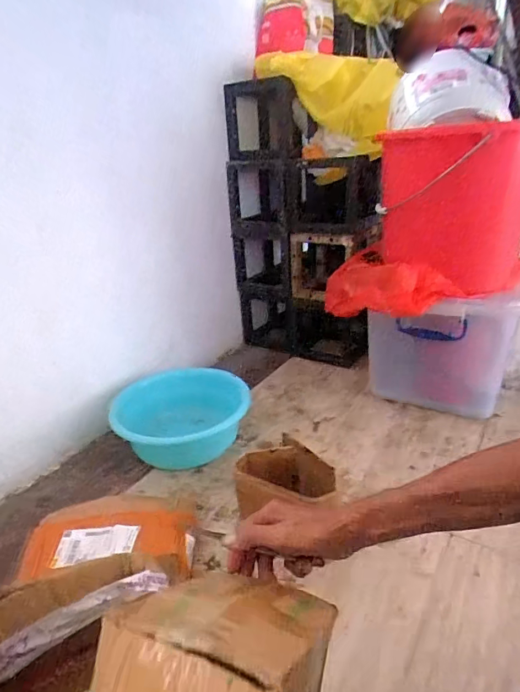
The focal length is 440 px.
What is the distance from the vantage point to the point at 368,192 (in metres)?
1.31

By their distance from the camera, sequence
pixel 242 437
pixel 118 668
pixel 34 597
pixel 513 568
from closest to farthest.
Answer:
pixel 118 668, pixel 34 597, pixel 513 568, pixel 242 437

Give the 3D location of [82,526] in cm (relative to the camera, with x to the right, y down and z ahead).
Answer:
(-29.6, 30.2, 74.1)

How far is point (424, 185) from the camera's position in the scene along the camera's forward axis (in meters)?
0.87

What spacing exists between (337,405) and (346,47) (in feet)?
3.85

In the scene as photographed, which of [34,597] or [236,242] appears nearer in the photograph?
[34,597]

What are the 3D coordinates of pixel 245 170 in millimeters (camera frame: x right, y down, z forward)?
(-40, -502, 1267)

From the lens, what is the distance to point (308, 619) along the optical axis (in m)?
0.37

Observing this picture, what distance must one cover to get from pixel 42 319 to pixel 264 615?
2.873ft

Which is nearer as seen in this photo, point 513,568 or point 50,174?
point 513,568

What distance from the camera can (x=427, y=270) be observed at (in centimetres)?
93.5

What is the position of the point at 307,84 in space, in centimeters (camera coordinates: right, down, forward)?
(12.7, -69.6, 117.8)

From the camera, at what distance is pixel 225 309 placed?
142.7 centimetres

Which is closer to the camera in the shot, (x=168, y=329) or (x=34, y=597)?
(x=34, y=597)

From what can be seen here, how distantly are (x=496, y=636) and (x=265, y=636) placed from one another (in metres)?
0.49

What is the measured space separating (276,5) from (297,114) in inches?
11.36

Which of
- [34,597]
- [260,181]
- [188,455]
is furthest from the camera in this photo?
[260,181]

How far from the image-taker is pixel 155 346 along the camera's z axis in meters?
1.32

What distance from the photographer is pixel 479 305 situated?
0.93 metres

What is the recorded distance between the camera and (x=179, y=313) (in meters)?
1.36

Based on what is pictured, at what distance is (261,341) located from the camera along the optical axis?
1489 mm

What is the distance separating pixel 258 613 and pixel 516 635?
486 millimetres

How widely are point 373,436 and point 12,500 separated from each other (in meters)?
0.79
